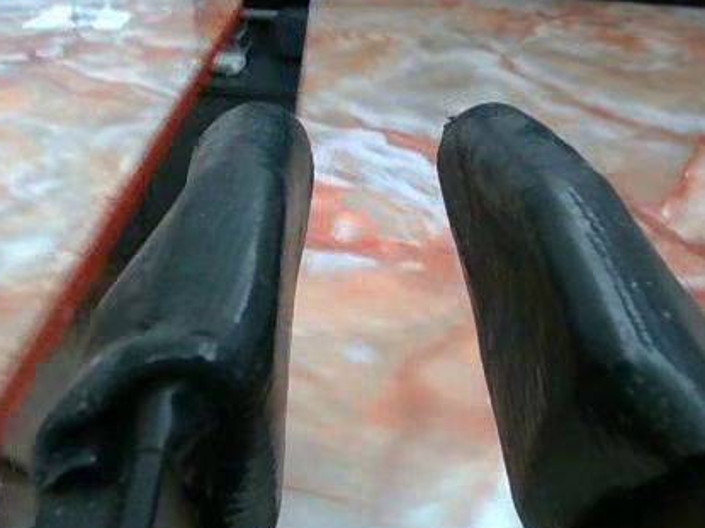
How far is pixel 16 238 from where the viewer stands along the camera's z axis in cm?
34.7

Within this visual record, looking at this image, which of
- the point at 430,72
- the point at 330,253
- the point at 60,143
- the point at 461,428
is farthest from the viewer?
the point at 430,72

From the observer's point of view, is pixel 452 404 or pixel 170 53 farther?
pixel 170 53

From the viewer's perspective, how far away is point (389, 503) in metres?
0.214

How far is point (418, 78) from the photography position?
1.893 feet

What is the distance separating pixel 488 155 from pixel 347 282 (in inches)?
9.11

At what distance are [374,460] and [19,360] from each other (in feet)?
0.487

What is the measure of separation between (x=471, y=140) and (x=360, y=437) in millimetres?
165

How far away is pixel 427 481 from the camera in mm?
221

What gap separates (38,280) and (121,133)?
182mm

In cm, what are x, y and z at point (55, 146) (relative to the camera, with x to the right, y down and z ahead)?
(-19.4, -7.6, 44.5)

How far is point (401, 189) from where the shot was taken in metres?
0.394

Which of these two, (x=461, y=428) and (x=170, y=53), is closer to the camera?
(x=461, y=428)

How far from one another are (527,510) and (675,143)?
0.468m

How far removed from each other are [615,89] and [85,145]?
1.429 feet

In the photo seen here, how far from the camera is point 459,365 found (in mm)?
268

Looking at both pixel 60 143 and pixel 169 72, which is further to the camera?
pixel 169 72

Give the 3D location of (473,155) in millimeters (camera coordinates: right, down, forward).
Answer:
(15, -14, 86)

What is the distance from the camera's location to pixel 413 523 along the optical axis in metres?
0.208

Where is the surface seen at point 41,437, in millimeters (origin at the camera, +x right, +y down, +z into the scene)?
(-31, 17, 69)

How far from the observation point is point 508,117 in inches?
3.54

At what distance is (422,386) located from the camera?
0.844ft

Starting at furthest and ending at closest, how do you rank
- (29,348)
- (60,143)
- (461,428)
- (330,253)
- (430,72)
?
(430,72), (60,143), (330,253), (29,348), (461,428)
